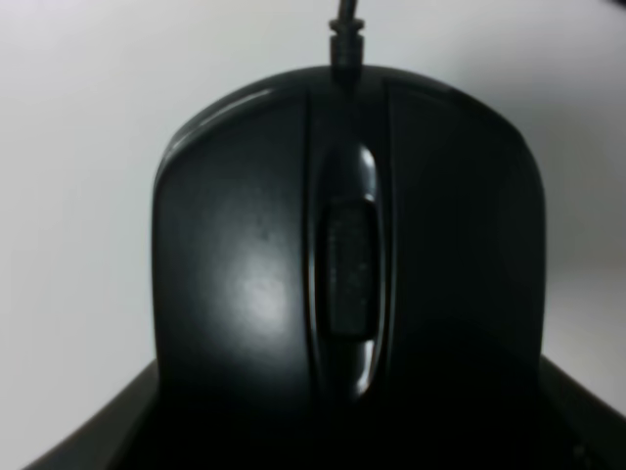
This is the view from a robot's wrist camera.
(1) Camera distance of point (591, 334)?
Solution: 9.0 inches
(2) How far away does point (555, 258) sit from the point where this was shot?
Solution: 8.6 inches
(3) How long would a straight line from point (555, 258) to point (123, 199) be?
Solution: 6.2 inches
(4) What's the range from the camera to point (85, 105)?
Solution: 8.1 inches
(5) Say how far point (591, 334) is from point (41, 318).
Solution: 8.2 inches
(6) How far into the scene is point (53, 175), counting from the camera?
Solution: 8.3 inches
